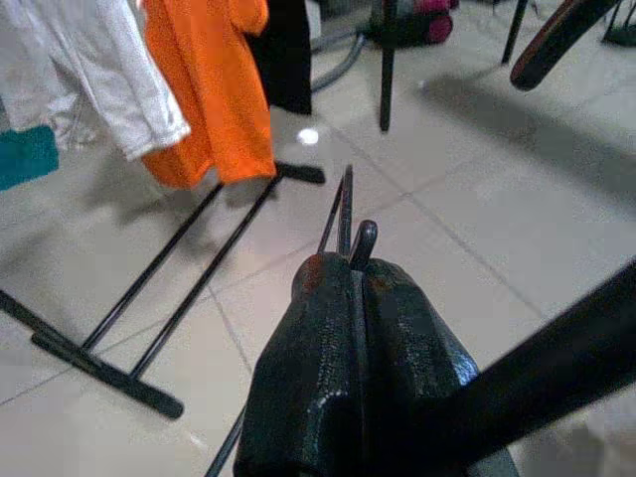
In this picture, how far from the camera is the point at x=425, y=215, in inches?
Its depth is about 39.3 in.
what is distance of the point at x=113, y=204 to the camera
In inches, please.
That's 42.6 in.
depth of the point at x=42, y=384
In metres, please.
Roughly 0.795 m from the viewpoint.
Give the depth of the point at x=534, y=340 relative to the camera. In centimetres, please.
About 6.5 cm.
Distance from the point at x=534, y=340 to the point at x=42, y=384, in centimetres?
Close to 97.8 cm.
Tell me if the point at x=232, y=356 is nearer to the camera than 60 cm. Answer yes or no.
No.
